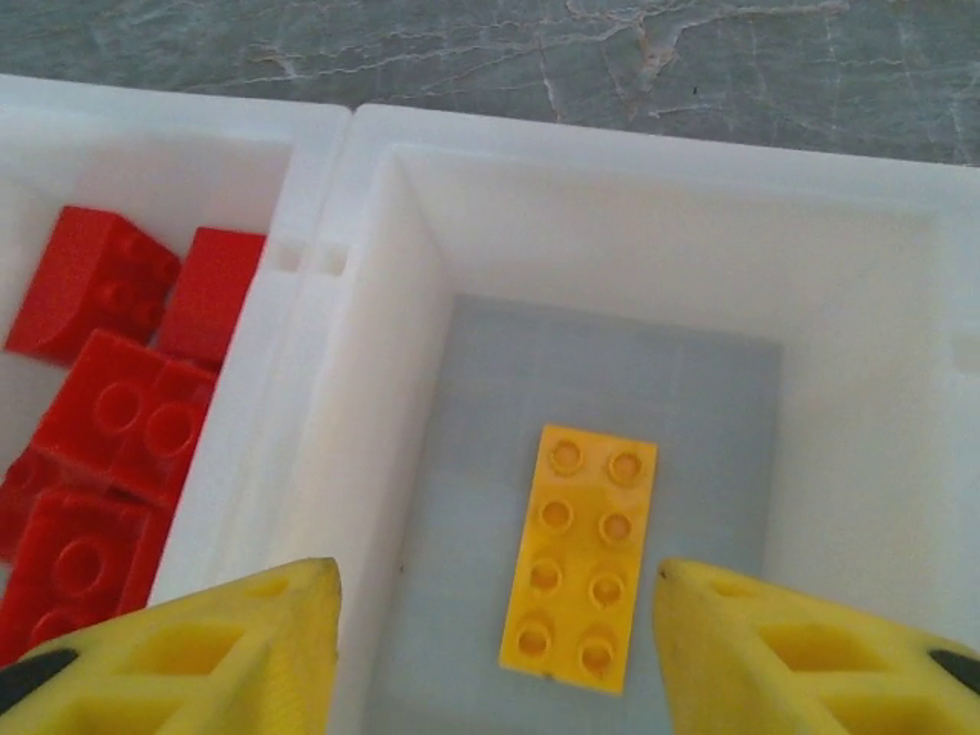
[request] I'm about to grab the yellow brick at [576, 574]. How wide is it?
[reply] 31 mm
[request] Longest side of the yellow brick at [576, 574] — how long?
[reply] 64 mm
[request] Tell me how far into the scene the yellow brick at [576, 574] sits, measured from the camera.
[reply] 157 mm
